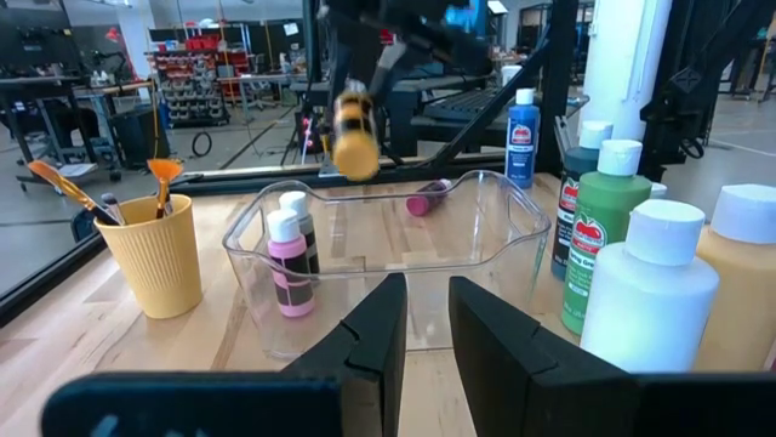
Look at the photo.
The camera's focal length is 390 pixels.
### For the orange-tipped brush at (165,168), what's the left/right correction for the gripper?
A: left 21.9 centimetres
B: right 21.9 centimetres
A

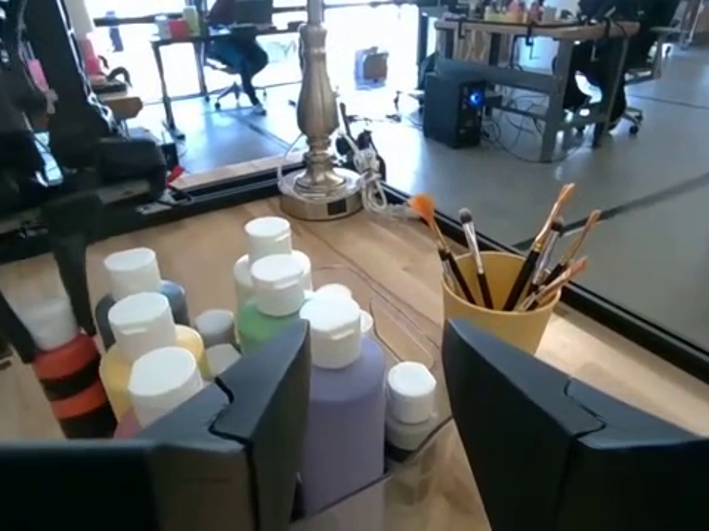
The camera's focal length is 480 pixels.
### For the light purple bottle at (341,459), what's the left/right correction for the gripper?
left 1.1 centimetres

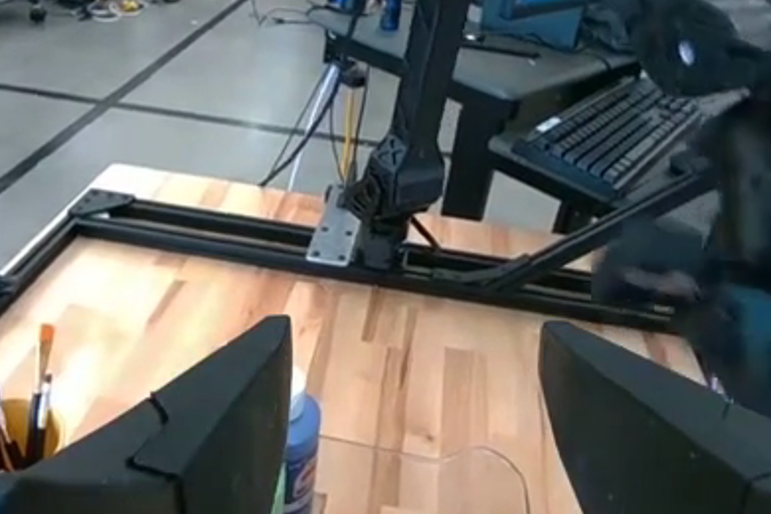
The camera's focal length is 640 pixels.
### For the small bottle at (303,441), what's the left/right correction for the gripper?
A: left 4.5 centimetres
B: right 4.5 centimetres
A

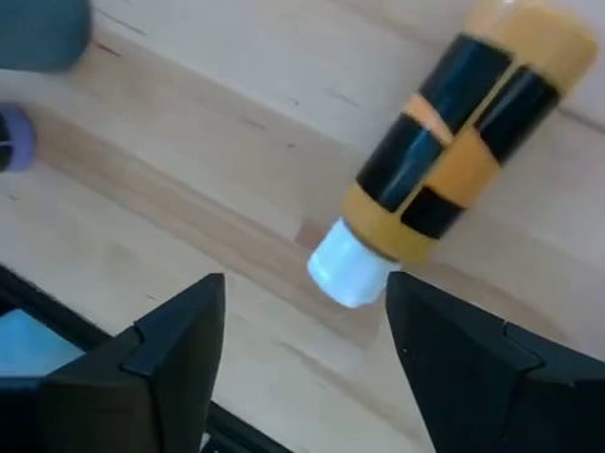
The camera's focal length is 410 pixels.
### For the black-and-ochre paint bottle at (521,54), what's the left/right correction for the gripper?
A: left 5.0 centimetres
B: right 5.0 centimetres
B

